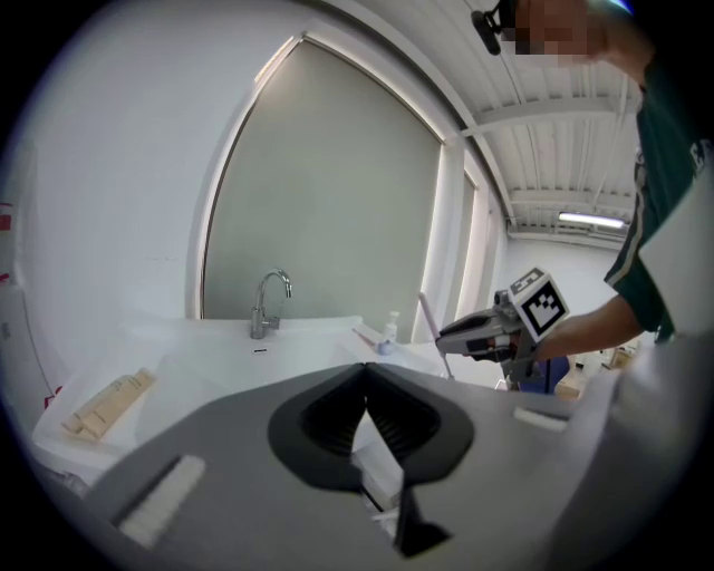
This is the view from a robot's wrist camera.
Can you tell how far point (426, 338) is from the camera?
A) 4.7ft
B) 11.7ft
C) 3.0ft
D) 7.4ft
A)
Under 3ft from the camera, point (447, 192)?
A) No
B) Yes
A)
camera to point (225, 347) distance pls
A) 1.4ft
B) 4.6ft
C) 2.6ft
D) 0.8ft
A)
How much distance separates the camera from point (481, 298)?
A) 26.8ft
B) 4.5ft
C) 14.8ft
D) 8.2ft
D)
Tell me the distance from the viewpoint to point (507, 209).
A) 11.6ft
B) 7.9ft
B)
For the log: distance between point (507, 209) and point (481, 298)?
A) 6.0ft
B) 20.7ft
C) 11.1ft
D) 3.2ft
A)
